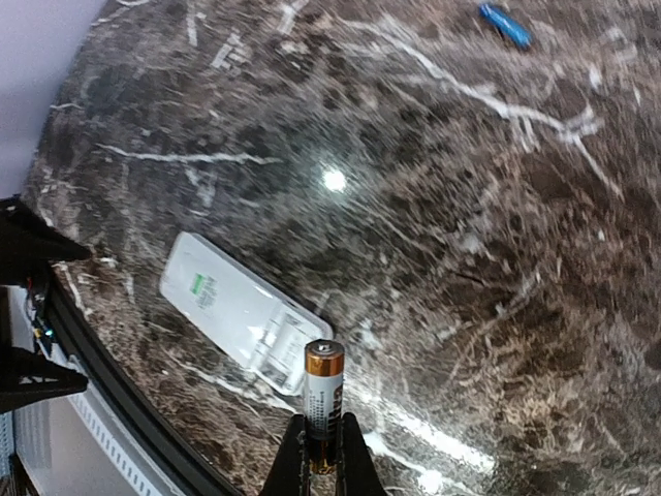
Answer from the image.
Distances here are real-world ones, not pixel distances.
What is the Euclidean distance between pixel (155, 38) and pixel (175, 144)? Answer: 17.2 centimetres
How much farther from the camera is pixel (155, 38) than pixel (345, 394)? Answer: 13.0 centimetres
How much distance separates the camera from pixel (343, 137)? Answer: 22.3 centimetres
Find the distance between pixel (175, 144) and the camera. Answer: 29.2 centimetres
